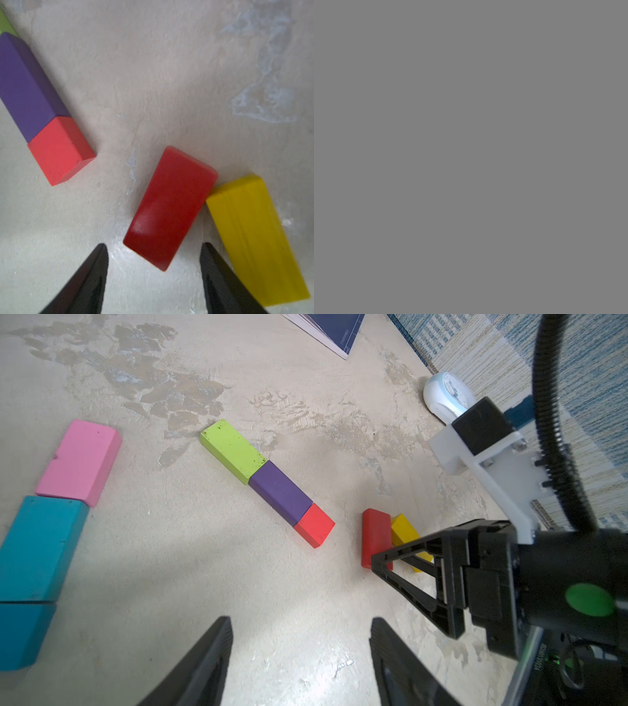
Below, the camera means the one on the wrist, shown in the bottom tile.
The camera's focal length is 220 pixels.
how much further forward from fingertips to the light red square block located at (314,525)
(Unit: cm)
12.2cm
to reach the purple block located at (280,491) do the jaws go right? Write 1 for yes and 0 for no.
0
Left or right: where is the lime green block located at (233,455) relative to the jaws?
left
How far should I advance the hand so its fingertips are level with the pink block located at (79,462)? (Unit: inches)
3.8in
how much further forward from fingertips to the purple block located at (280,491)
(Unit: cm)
13.7cm
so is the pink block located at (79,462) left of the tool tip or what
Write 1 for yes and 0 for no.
1
